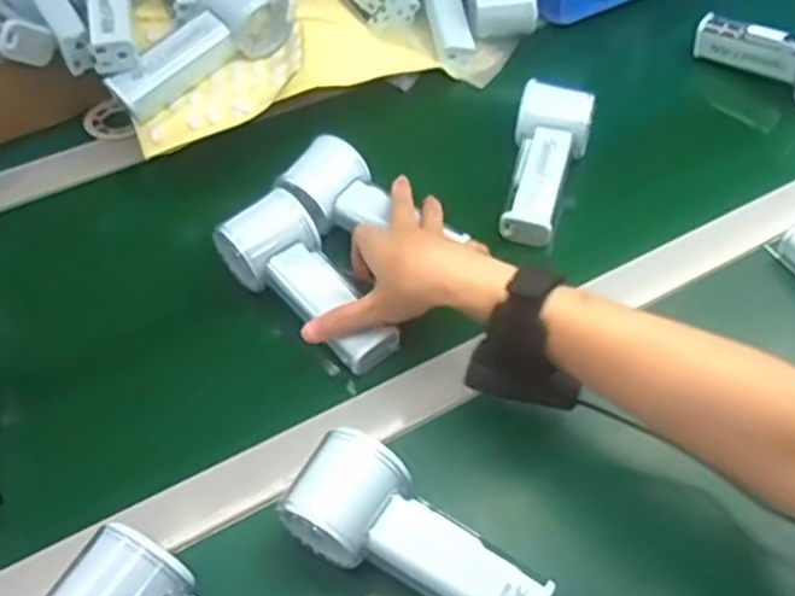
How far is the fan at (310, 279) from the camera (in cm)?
56.5
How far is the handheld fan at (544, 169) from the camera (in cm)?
63.7
